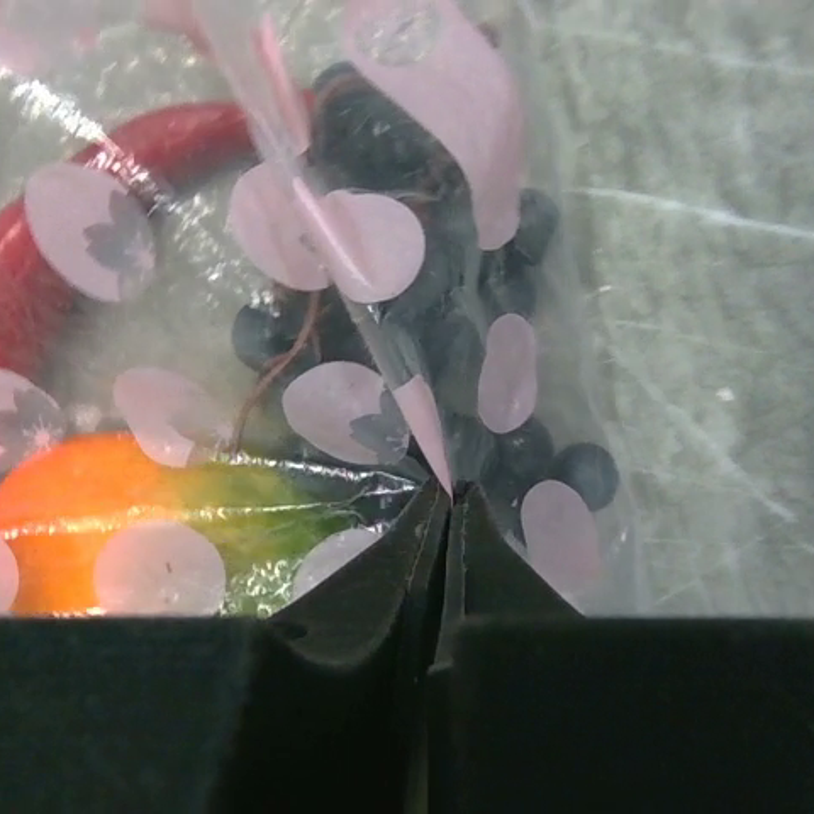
Query: Is the long red pepper at (x=178, y=143) left or right of the robot hand?
Result: Left
Query: Advance the TCP 16 cm along its approach direction: would it remain short of the long red pepper at (x=178, y=143)? Answer yes or no.
Result: No
